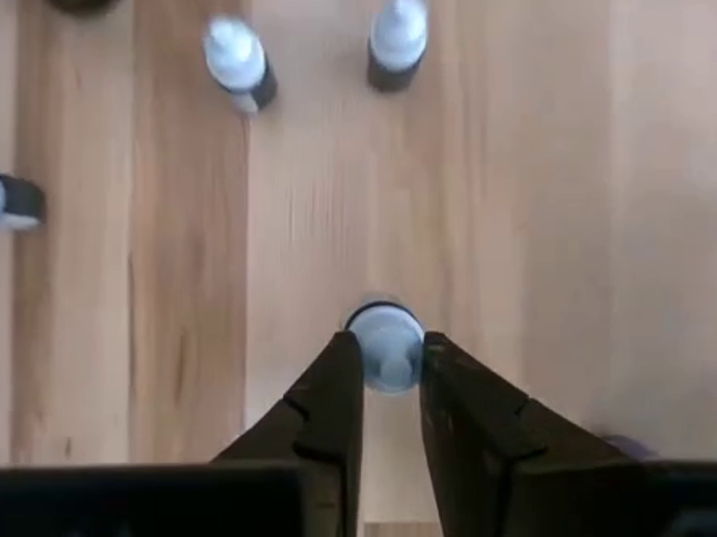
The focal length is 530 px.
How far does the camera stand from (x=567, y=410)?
19.4 cm

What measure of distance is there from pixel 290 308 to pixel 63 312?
0.275 ft

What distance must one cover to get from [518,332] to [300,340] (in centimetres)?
8.0

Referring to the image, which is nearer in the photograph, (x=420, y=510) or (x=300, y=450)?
(x=300, y=450)

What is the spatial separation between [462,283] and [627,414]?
78mm

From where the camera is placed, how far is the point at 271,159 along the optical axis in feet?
0.626

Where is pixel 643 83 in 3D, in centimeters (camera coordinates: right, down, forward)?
(10.6, -6.9, 19.5)

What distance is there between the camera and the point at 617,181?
19.5 centimetres

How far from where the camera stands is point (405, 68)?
0.169 metres

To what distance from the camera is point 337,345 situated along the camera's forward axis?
98 millimetres

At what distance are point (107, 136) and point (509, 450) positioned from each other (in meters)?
0.183

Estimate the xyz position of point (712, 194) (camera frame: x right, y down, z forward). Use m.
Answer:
(0.132, -0.027, 0.196)

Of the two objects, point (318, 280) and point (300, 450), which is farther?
point (318, 280)

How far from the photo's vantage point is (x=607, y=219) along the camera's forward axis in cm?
19.5

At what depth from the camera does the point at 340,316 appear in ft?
0.628

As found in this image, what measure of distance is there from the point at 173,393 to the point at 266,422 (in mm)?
137

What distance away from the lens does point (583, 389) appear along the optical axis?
19.4 cm

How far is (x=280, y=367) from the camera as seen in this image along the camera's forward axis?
191 millimetres

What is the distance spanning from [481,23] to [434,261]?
9.0 cm

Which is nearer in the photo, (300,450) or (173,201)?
(300,450)

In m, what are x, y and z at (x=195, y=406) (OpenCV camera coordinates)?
(-0.060, 0.051, 0.190)
